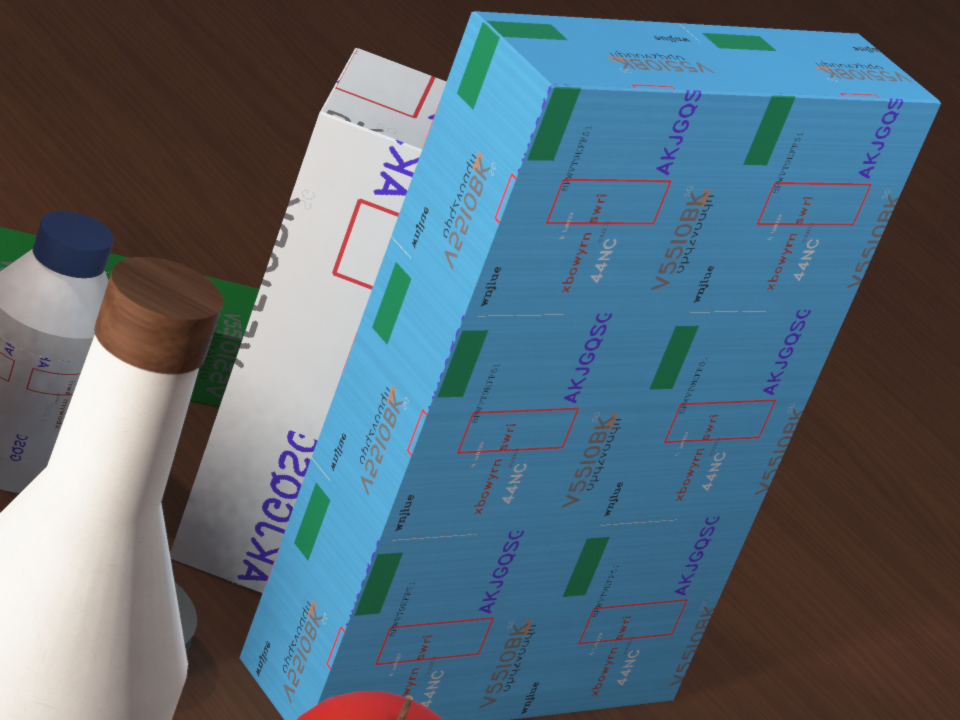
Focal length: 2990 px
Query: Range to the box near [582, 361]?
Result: Approx. 109.5 cm
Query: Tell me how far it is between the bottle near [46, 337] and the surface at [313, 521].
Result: Approx. 14.2 cm
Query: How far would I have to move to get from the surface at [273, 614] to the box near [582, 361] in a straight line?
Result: Approx. 16.3 cm
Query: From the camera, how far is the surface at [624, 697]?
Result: Approx. 123.0 cm
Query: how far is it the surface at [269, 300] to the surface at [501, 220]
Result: Approx. 15.7 cm
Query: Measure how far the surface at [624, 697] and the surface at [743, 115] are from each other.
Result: Approx. 28.2 cm
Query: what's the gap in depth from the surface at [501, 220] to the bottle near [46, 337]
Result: Approx. 15.5 cm
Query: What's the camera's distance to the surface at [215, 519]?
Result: Approx. 120.5 cm
